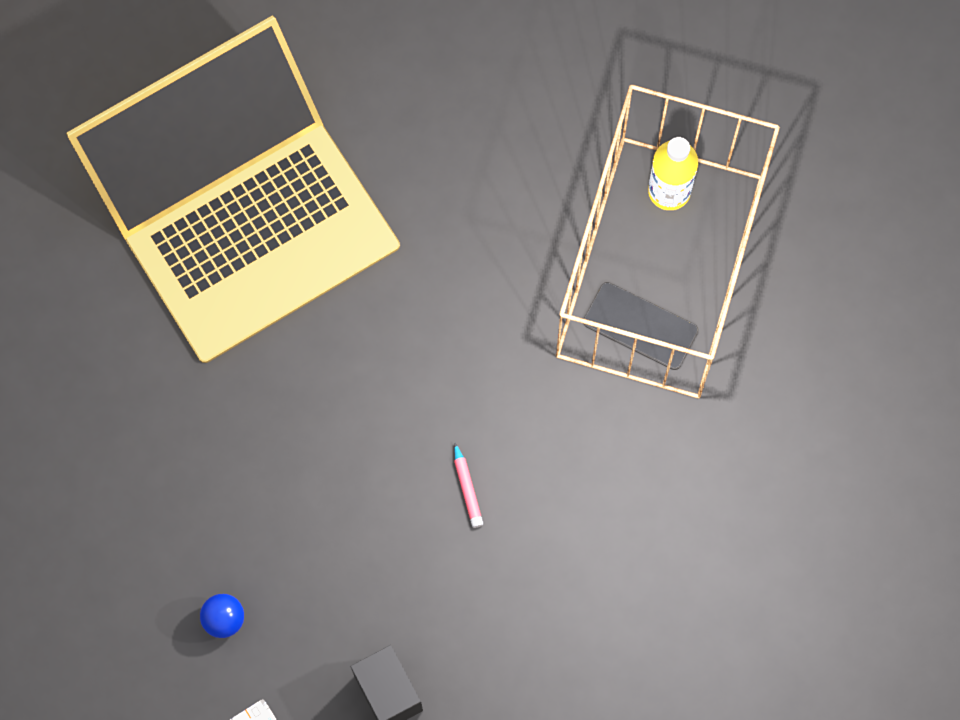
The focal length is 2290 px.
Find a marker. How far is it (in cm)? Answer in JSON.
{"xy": [467, 489], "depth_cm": 314.1}
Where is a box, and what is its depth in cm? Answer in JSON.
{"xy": [387, 686], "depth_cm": 298.7}
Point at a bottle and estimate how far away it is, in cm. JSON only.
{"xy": [672, 174], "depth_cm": 315.0}
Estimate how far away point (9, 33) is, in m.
3.35
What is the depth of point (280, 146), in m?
3.28
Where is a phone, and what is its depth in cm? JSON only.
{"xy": [642, 322], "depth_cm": 321.4}
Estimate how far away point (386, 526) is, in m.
3.14
